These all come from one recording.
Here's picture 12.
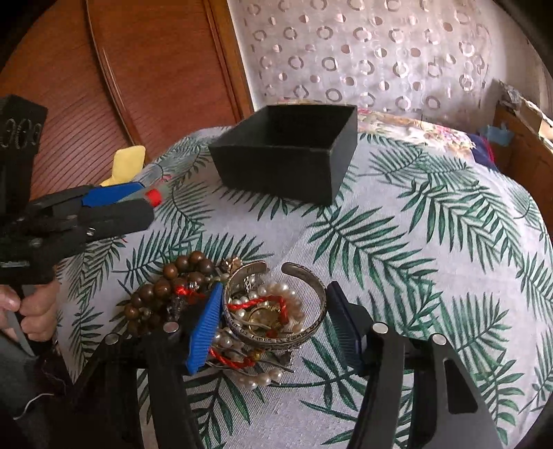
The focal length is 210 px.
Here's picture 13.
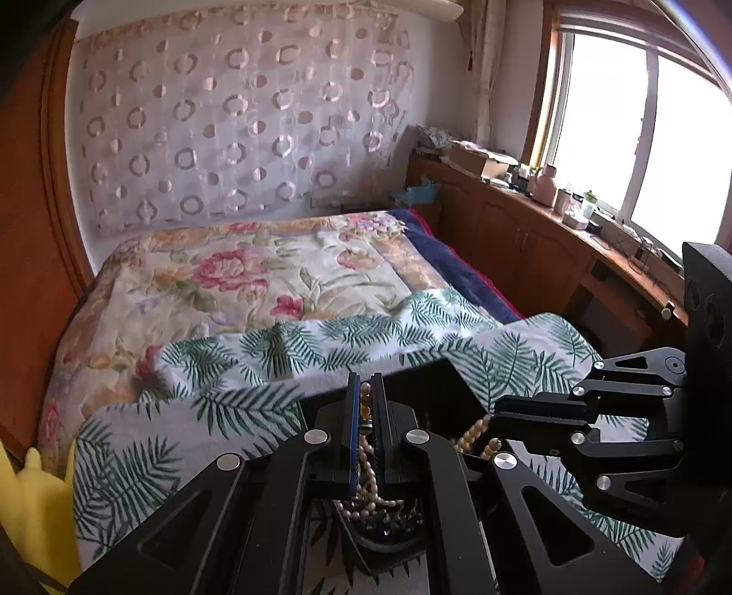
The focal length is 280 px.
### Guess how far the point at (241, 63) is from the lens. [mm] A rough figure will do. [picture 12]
1661 millimeters

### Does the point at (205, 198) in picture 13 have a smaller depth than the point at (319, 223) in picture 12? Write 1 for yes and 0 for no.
0

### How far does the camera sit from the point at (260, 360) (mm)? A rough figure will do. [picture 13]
585 millimeters

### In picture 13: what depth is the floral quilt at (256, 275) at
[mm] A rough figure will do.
853 millimeters

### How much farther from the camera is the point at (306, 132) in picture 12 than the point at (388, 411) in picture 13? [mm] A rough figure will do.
155 millimeters

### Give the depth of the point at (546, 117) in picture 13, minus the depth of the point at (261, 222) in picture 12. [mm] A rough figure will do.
1054 millimeters

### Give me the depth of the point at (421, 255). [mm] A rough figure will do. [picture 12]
134 millimeters

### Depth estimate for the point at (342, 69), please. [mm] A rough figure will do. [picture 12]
1392 millimeters

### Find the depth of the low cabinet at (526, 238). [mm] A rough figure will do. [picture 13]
1233 millimeters

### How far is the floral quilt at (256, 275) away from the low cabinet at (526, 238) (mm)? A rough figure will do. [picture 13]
1256 millimeters

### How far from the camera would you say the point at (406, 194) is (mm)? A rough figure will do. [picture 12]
177 millimeters

